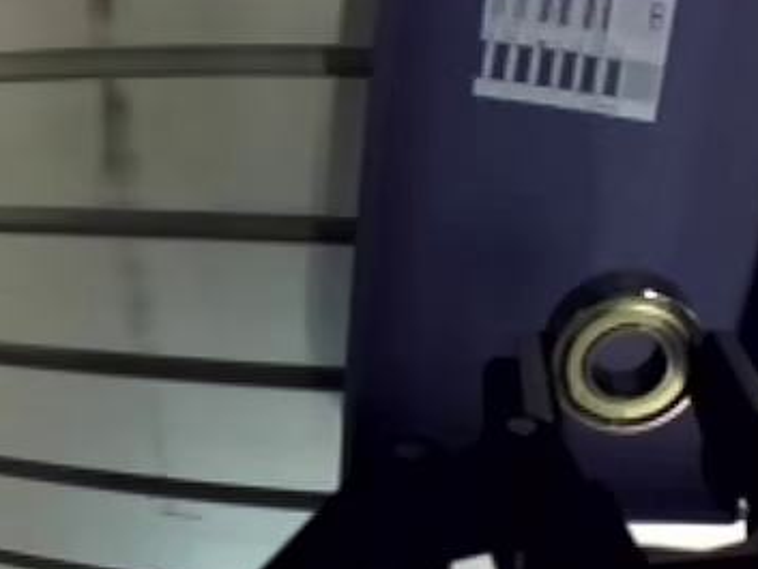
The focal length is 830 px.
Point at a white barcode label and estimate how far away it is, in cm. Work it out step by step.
Location: (574, 41)
Endpoints: (481, 28), (665, 57)
Span in pixels = sqrt((665 - 481)**2 + (57 - 28)**2) = 186 px
Actual span ~ 5.0 cm
Distance from the camera = focal length * actual span / span in pixels = 830 * 5.0 / 186 = 22.3 cm
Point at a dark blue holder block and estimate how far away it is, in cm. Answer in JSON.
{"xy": [606, 153], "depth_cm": 22.4}
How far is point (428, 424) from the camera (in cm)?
25.6
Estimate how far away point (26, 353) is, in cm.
25.8
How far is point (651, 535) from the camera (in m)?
0.284
